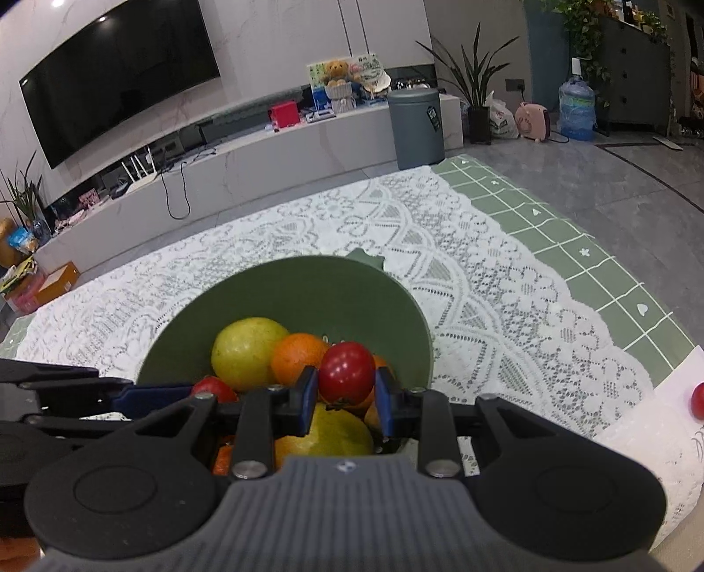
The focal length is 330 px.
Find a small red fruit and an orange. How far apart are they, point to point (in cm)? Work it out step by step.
Small red fruit: at (346, 372), depth ≈ 13.7 cm
Orange: at (299, 350), depth ≈ 20.1 cm
Gap in the image plane ≈ 2.9 cm
Depth gap = 20.1 - 13.7 = 6.4 cm
Straight-line distance = √(gap in the image plane² + depth gap²) = √(2.9² + 6.4²) = 7.0 cm
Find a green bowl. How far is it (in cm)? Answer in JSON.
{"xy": [338, 298], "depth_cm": 26.1}
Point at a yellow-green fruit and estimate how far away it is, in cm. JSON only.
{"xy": [240, 356], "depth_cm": 22.6}
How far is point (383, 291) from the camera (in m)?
0.225
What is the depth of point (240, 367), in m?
0.224
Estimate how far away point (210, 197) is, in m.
1.592
